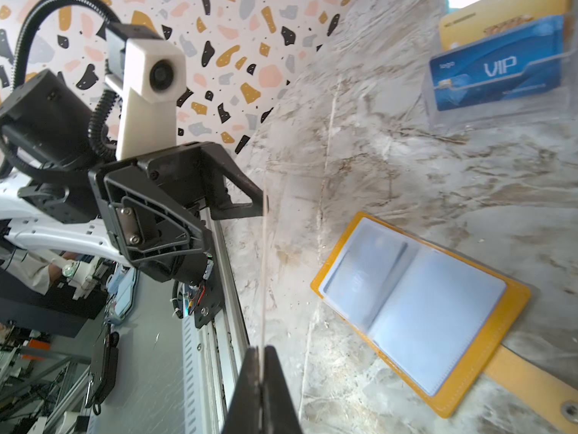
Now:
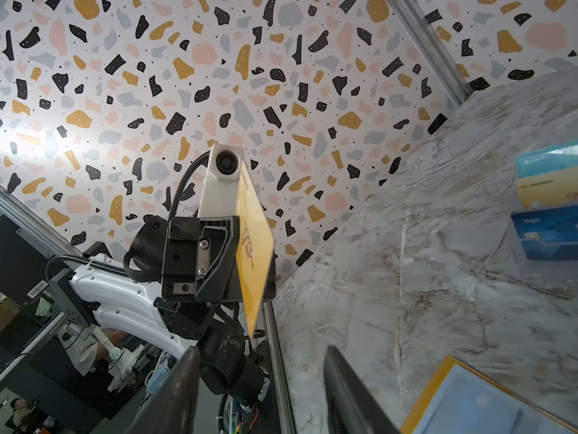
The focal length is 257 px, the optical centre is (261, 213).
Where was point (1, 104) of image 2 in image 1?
out of view
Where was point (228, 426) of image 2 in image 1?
[181, 304]
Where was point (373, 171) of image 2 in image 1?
[310, 35]
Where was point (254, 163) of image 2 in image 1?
[167, 29]
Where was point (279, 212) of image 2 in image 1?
[209, 94]
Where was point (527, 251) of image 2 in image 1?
[438, 102]
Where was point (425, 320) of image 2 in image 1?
[345, 184]
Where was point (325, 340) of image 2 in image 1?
[260, 218]
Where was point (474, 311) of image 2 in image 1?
[385, 169]
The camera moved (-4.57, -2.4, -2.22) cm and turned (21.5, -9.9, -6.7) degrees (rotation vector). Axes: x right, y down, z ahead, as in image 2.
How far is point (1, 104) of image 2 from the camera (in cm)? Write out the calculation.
Match in image 1: out of view, so can't triangulate
Depth ≈ 63.3 cm
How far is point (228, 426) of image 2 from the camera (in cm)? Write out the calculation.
Match in image 1: (181, 304)
Lens distortion: small, but non-square pixels can throw off triangulation
Depth ≈ 46.7 cm
